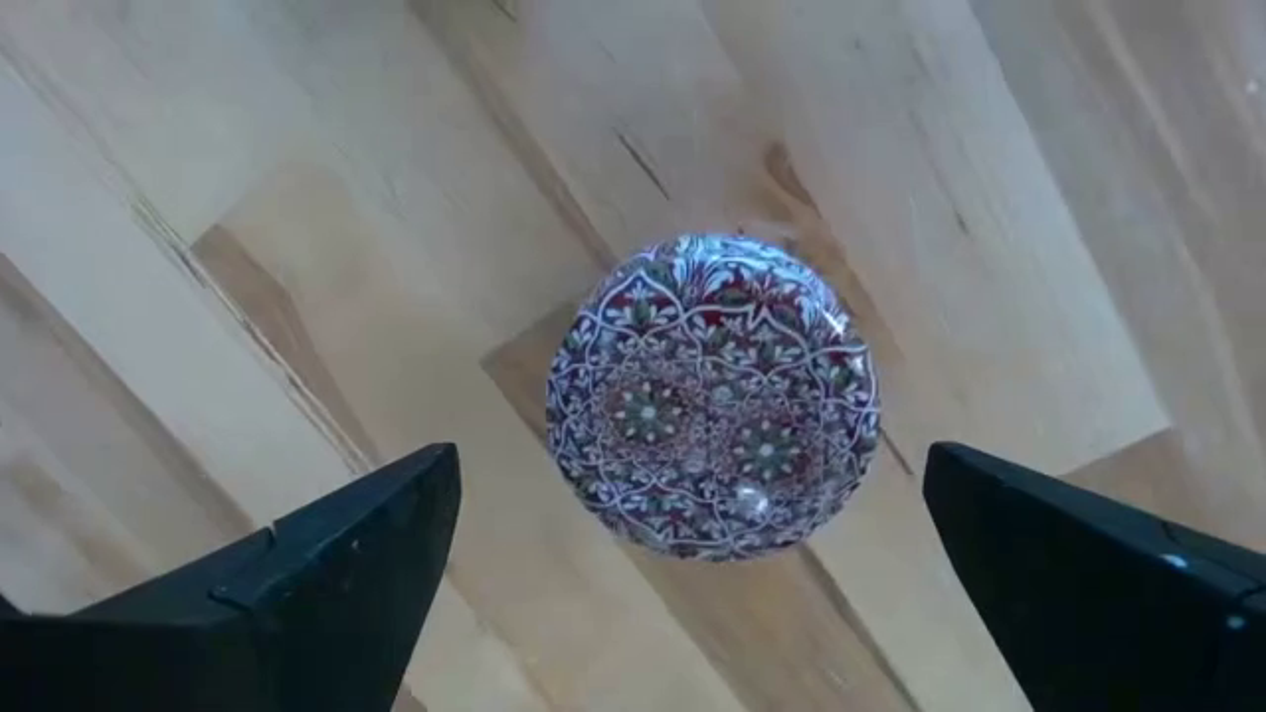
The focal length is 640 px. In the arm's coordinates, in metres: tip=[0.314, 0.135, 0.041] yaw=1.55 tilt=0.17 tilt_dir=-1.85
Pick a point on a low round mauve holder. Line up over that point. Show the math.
Low round mauve holder: pixel (715, 396)
Going straight down, the gripper lands at: (709, 452)
Gap right in the picture ≈ 0.001 m
Gap up in the picture ≈ 0.010 m
Picture right, in the arm's axes = (cos(yaw), sin(yaw)) = (cos(1.55), sin(1.55)) = (0.021, 1.000)
Picture up, in the arm's axes = (-sin(yaw), cos(yaw)) = (-1.000, 0.021)
Move = gap right * picture right + gap up * picture up = 0.001 * (0.021, 1.000) + 0.010 * (-1.000, 0.021) = (-0.010, 0.001) m
Target = tip + move = (0.314, 0.135) + (-0.010, 0.001) = (0.304, 0.136) m
Length of the move = sqrt((-0.010)^2 + 0.001^2) = 0.010 m
Lined up before moving (within 0.02 m)? 0.010 < 0.02, so yes
